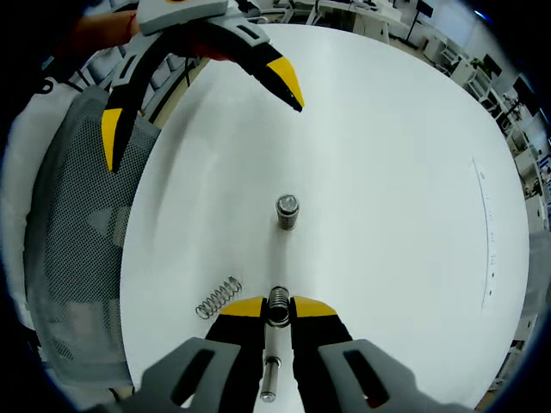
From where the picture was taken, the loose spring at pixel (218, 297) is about 0.154 meters away.
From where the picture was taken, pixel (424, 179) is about 0.183 meters away.
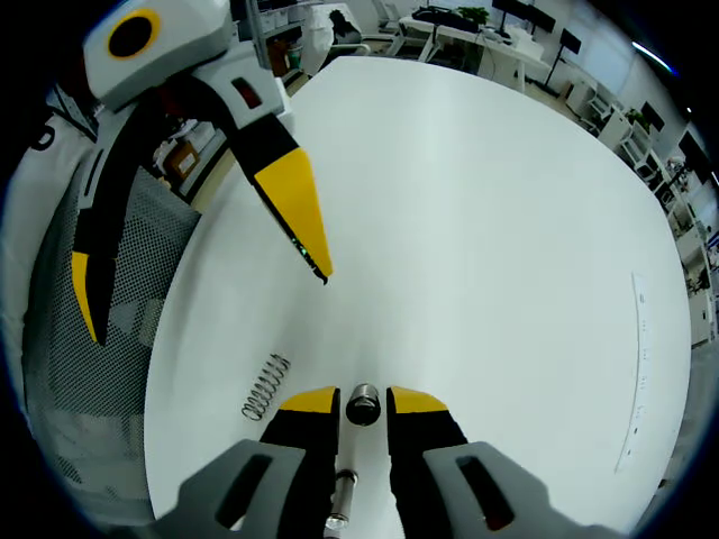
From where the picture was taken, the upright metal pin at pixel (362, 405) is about 0.097 meters away.
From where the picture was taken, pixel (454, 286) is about 0.175 meters away.
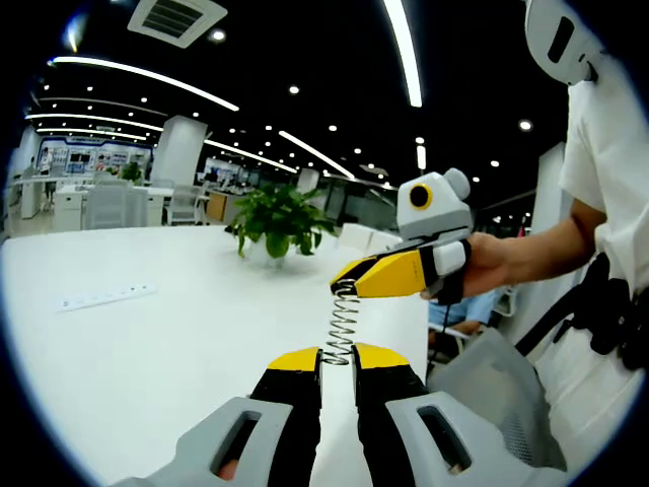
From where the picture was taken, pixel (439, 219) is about 0.196 meters away.
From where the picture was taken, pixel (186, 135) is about 3.882 meters away.
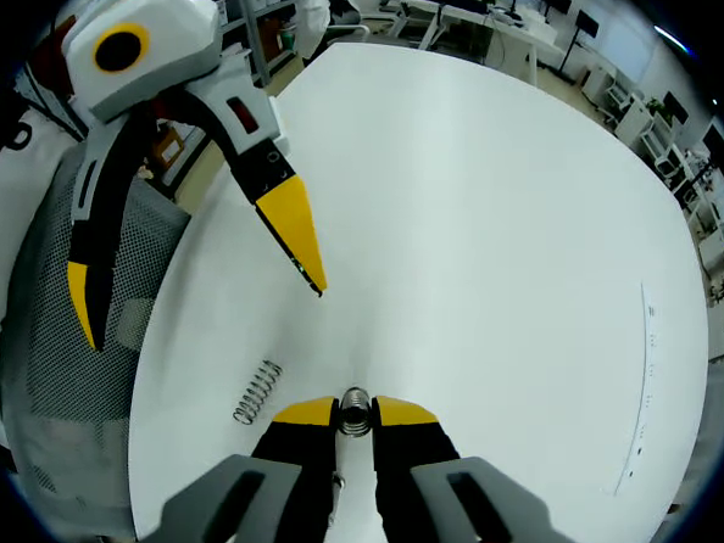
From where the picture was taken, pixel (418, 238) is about 0.214 meters away.
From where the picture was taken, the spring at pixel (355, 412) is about 0.103 meters away.
